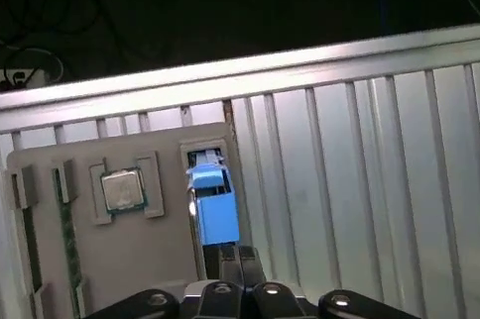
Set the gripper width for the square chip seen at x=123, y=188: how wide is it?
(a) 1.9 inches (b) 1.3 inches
(b)
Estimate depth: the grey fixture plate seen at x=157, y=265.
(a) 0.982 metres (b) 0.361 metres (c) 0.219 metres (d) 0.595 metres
(b)
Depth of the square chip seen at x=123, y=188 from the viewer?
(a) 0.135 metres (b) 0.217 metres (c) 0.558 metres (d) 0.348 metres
(d)
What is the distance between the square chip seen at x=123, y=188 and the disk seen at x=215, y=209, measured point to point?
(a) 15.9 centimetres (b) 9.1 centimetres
(a)
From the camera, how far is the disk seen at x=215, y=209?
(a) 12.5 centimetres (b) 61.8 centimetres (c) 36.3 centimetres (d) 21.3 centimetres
(d)
